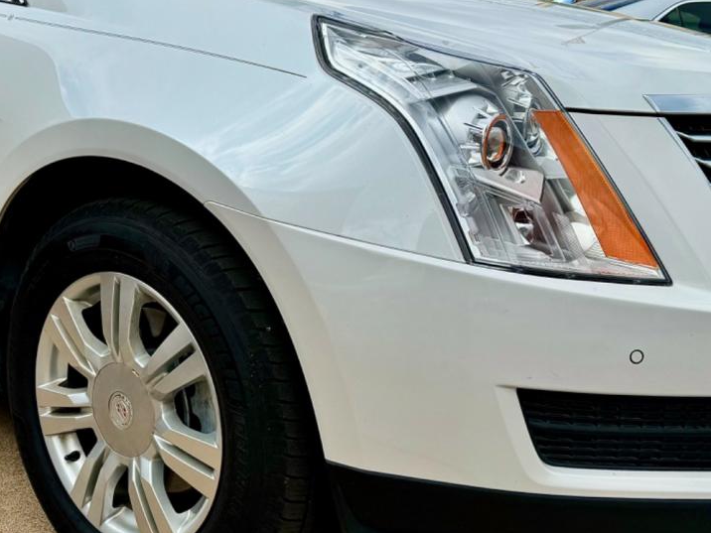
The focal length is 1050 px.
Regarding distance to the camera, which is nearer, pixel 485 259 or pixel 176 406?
pixel 485 259

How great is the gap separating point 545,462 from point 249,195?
630 millimetres

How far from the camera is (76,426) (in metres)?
2.11

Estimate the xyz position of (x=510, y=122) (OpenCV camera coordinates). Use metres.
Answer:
(0.25, -0.23, 1.70)

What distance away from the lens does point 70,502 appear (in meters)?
2.15

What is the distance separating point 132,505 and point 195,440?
0.26 meters

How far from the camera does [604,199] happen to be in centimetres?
169

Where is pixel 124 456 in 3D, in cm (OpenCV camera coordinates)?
(-45, 37, 204)

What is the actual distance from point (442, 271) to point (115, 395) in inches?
29.9

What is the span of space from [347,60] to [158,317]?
0.61 m

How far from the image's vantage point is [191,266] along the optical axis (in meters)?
1.80

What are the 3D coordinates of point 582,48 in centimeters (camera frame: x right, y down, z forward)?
(41, -40, 192)

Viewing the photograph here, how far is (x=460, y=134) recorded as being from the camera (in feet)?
5.48

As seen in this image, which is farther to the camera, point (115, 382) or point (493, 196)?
point (115, 382)

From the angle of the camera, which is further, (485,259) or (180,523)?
(180,523)

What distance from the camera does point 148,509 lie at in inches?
78.8

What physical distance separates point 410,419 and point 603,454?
306 mm

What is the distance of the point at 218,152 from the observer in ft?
5.77

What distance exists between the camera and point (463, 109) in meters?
1.70

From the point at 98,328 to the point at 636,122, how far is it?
3.54 feet

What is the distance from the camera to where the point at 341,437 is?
5.68 ft
